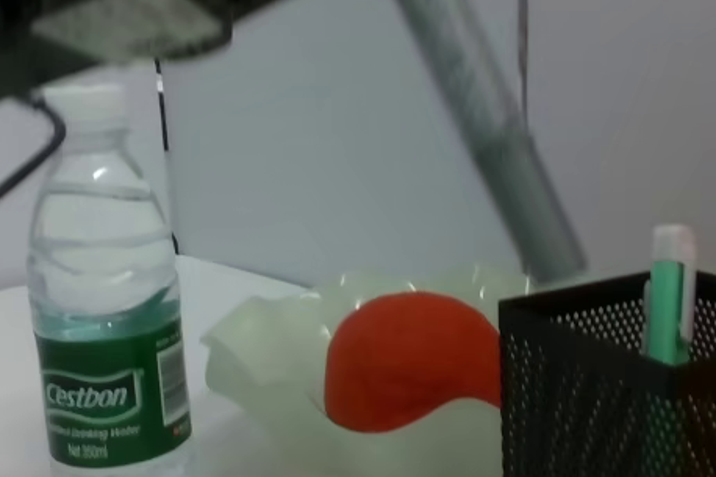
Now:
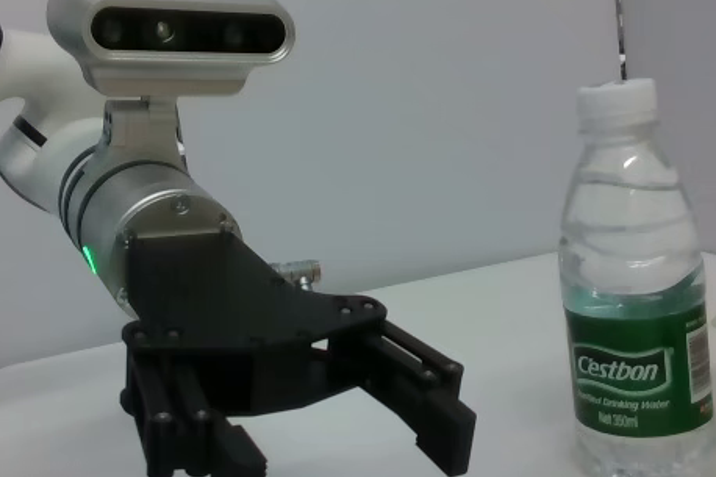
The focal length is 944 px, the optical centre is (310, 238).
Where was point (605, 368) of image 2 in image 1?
[73, 395]
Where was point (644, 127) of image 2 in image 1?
[114, 134]
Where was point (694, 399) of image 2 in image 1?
[167, 421]
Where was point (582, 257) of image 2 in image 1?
[49, 276]
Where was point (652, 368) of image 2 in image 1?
[121, 392]
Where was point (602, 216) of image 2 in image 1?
[70, 229]
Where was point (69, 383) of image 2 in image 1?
out of view
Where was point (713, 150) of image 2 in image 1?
[238, 169]
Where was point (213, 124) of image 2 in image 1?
out of view
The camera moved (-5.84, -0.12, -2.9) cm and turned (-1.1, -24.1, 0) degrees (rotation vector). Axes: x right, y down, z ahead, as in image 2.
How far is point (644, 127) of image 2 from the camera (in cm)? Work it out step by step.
In image 1: (114, 134)
Lens distortion: small
With the camera's turn undone = (114, 134) rotated by (1.1, 24.1, 0) degrees = (517, 115)
Parallax in x = 517 - 644 = -127 px
Pixels from centre = 517 - 310 = 207 px
Depth = (focal length × move right - pixels from centre × move ahead) / parallax = (944 × (-5.84) - 207 × (-2.9)) / (-127) = (-5512.96 - (-600.3)) / (-127) = -4912.66 / (-127) = 38.7 cm
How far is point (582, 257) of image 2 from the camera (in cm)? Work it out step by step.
In image 1: (49, 276)
Lens distortion: small
With the camera's turn undone = (49, 276) rotated by (1.1, 24.1, 0) degrees = (454, 257)
Parallax in x = 454 - 582 = -128 px
Pixels from centre = 454 - 310 = 144 px
Depth = (focal length × move right - pixels from centre × move ahead) / parallax = (944 × (-5.84) - 144 × (-2.9)) / (-128) = (-5512.96 - (-417.6)) / (-128) = -5095.36 / (-128) = 39.8 cm
